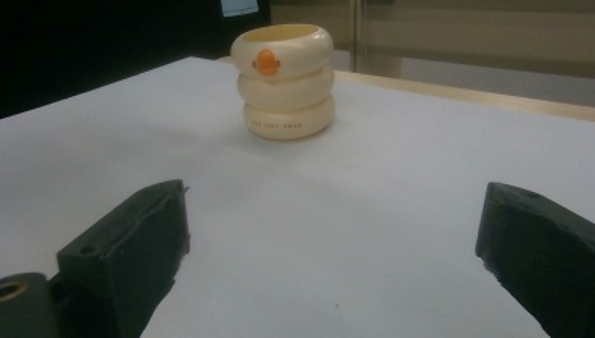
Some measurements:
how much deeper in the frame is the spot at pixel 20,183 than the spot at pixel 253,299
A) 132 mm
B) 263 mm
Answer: A
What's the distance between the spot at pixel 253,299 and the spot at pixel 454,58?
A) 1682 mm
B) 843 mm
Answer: A
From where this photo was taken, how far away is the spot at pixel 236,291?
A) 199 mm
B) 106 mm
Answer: A
